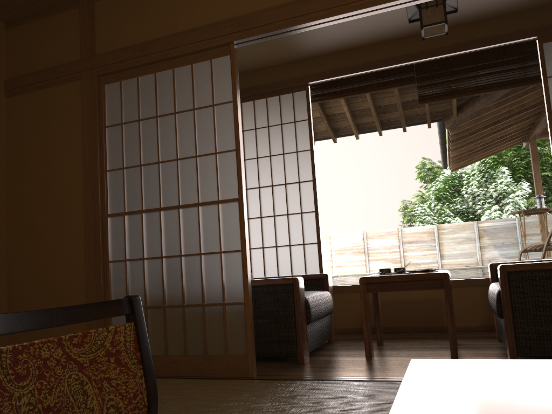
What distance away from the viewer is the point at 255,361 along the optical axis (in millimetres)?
2670

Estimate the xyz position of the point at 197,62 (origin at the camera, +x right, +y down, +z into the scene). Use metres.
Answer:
(-0.49, -0.95, 2.94)

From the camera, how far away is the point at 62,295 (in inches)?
123

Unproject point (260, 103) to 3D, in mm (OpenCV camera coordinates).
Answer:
(-326, -2315, 9811)

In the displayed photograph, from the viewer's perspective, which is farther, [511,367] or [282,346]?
[282,346]

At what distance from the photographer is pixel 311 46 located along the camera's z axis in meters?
4.18

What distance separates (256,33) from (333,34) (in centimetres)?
144

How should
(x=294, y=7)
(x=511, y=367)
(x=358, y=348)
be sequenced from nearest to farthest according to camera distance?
(x=511, y=367) < (x=294, y=7) < (x=358, y=348)

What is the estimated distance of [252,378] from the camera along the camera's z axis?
2.62m

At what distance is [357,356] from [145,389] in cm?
215

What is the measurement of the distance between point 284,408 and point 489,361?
119cm

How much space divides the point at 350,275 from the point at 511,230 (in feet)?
10.6

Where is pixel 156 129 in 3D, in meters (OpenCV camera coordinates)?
(-1.69, -1.23, 6.74)

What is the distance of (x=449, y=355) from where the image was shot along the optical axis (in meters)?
2.88

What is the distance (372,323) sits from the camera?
4062 mm

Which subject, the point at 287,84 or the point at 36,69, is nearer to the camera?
the point at 36,69

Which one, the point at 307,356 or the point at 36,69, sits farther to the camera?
the point at 36,69

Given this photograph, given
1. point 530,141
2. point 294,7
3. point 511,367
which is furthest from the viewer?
point 530,141

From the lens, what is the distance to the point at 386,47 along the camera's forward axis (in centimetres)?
420

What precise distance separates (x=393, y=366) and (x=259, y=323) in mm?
847

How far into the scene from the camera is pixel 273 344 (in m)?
2.96

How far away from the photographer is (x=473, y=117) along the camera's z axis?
573cm

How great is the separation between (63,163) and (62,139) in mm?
162
